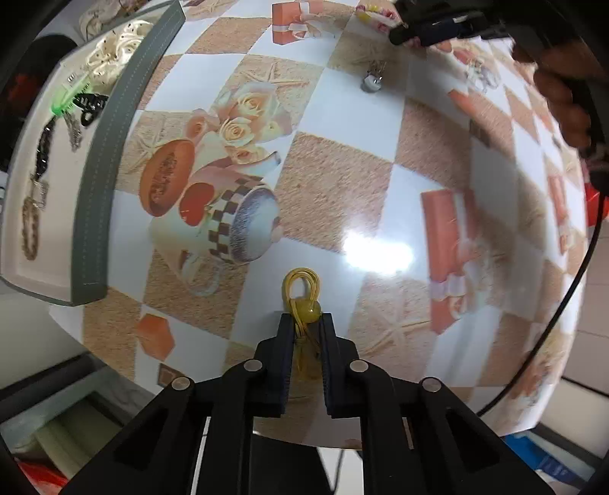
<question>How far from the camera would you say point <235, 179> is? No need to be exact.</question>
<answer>128 millimetres</answer>
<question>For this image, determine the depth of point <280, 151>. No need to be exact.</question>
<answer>129 millimetres</answer>
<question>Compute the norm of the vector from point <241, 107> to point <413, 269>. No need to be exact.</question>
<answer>152 millimetres</answer>
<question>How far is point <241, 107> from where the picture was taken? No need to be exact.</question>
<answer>128 millimetres</answer>
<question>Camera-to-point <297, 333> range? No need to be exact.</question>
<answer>124 millimetres</answer>
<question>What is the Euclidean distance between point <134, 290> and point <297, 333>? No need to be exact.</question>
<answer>110 millimetres</answer>
